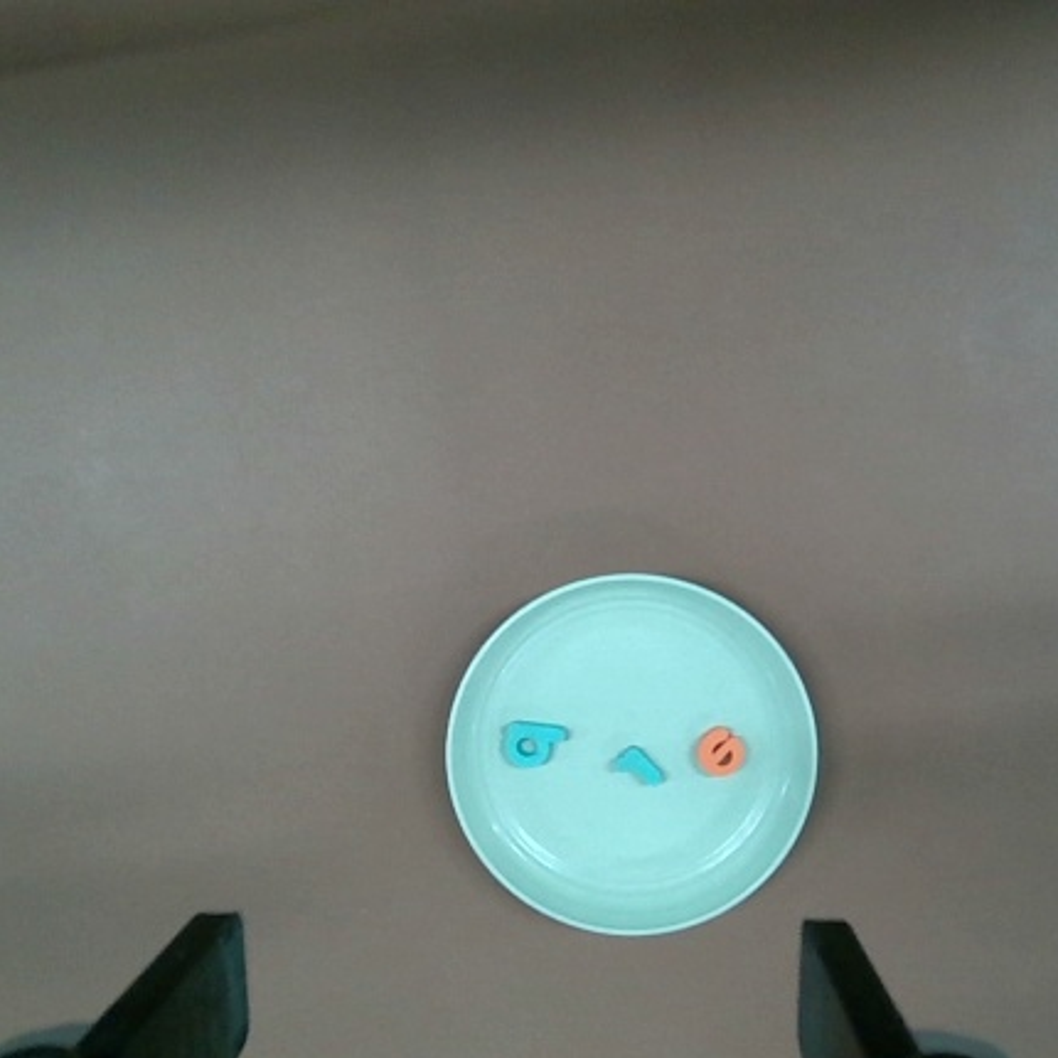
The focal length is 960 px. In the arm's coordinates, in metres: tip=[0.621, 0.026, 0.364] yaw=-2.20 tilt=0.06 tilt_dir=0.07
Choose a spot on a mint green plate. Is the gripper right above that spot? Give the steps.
Mint green plate: pixel (645, 663)
Where the gripper would land: (594, 656)
Gap right in the picture ≈ 0.028 m
Gap up in the picture ≈ -0.004 m
Picture right, in the arm's axes = (cos(yaw), sin(yaw)) = (cos(-2.20), sin(-2.20)) = (-0.589, -0.808)
Picture up, in the arm's axes = (-sin(yaw), cos(yaw)) = (0.808, -0.589)
Move = gap right × picture right + gap up × picture up = 0.028 × (-0.589, -0.808) + (-0.004) × (0.808, -0.589) = (-0.020, -0.020) m
New position = tip + move = (0.621, 0.026) + (-0.020, -0.020) = (0.601, 0.006) m
Distance to move = √((-0.020)² + (-0.020)²) = 0.028 m
Lined up (within 0.02 m)? 0.028 ≥ 0.02, so no
